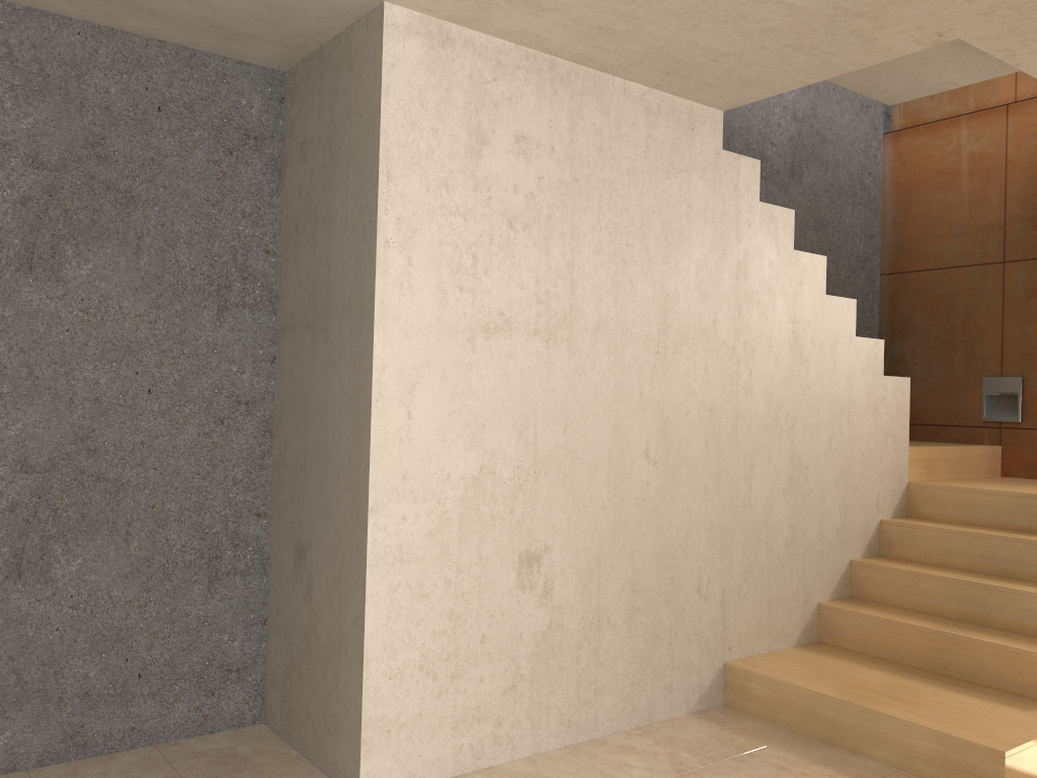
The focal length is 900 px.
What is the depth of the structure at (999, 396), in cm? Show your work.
Edge pixels: (1002, 376), (1002, 422)
Actual size: about 26.6 cm
Apparent size = 422 - 376 = 46 px
Depth = focal length * actual size / apparent size = 900 * 26.6 / 46 = 520.4 cm
